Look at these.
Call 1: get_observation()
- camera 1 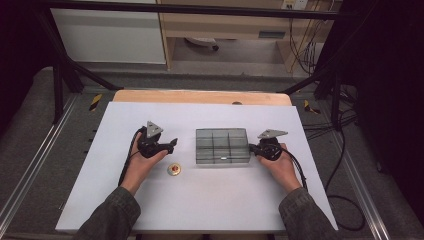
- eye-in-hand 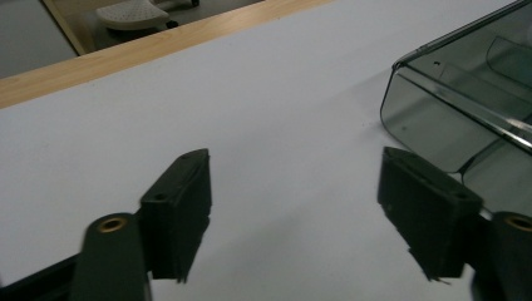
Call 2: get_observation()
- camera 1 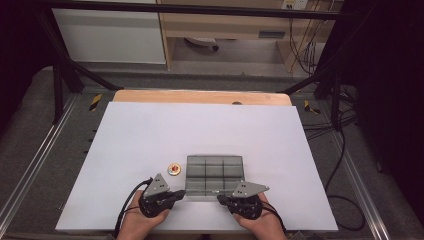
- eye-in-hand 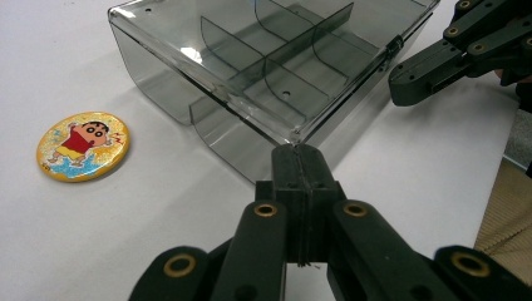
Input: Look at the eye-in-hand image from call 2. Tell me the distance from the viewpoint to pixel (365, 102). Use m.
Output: approximately 0.197 m
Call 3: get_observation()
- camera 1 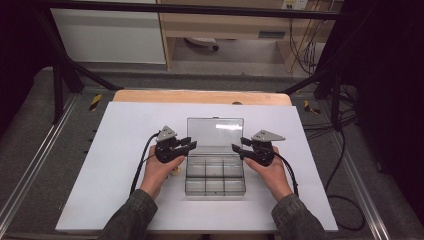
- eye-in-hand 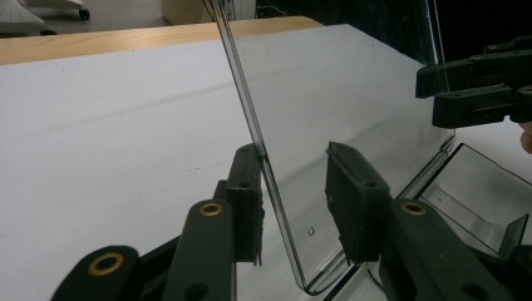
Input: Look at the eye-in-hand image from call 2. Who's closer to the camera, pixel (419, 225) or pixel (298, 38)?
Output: pixel (419, 225)
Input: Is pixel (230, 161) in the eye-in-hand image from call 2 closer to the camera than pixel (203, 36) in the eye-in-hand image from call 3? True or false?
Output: true
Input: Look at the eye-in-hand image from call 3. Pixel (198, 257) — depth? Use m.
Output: approximately 0.053 m
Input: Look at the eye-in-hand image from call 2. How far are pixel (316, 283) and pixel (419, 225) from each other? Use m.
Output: approximately 0.068 m
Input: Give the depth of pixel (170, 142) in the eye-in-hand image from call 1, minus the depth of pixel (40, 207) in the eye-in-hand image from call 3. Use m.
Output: 0.048 m
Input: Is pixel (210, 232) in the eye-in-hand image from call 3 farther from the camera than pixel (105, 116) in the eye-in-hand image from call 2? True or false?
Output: false
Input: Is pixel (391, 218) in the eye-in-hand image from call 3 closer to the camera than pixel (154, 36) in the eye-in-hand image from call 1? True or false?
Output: true
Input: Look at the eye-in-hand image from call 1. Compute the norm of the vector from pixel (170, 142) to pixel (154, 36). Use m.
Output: approximately 0.206 m
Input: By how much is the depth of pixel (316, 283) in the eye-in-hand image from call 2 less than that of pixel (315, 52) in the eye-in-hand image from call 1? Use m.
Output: 0.136 m
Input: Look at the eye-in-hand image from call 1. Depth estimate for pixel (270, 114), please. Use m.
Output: approximately 0.207 m
